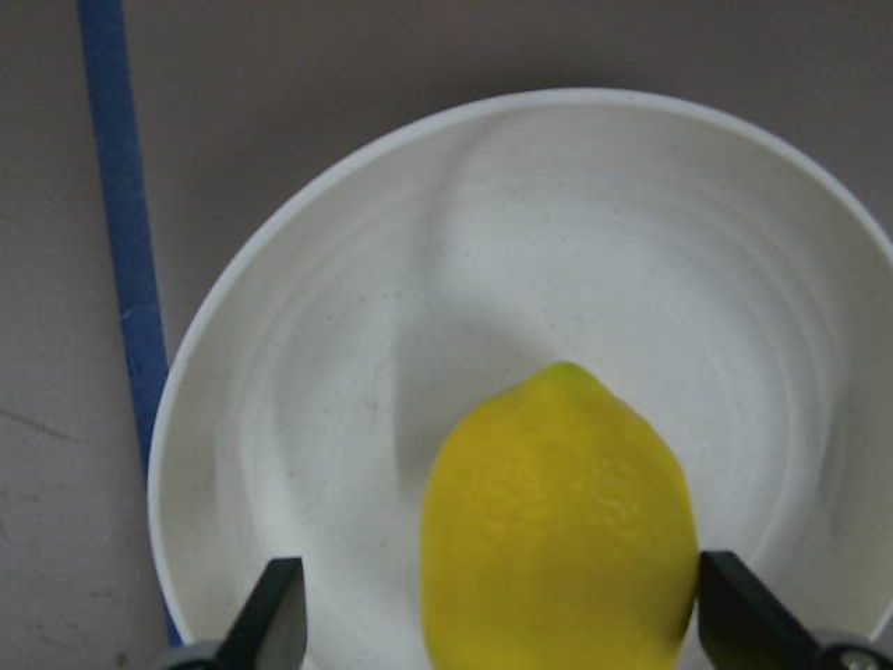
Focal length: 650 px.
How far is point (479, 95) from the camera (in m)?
0.159
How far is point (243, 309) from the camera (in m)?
0.148
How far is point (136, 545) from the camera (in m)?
0.181
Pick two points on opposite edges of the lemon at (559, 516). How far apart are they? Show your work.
Physical span ≈ 5.7 cm
Edge pixels: (422, 516), (692, 516)
Span in the image = 692 − 422 = 270 px
